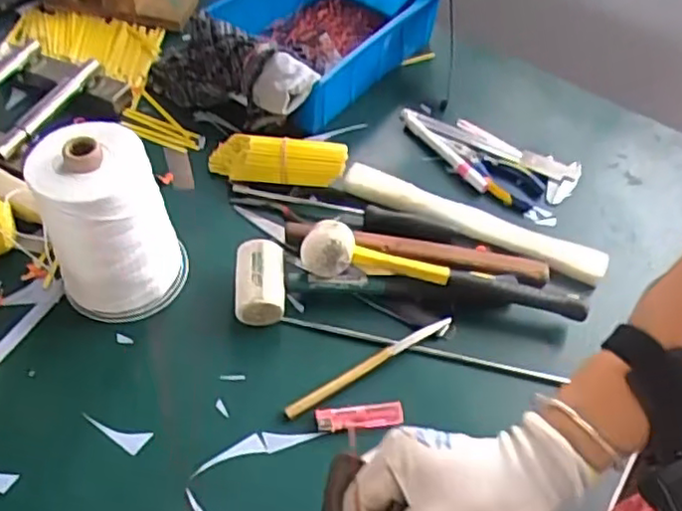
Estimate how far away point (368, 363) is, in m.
0.620
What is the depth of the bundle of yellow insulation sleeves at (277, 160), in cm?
76.1
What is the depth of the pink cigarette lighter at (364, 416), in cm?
59.8
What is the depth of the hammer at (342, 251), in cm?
66.4
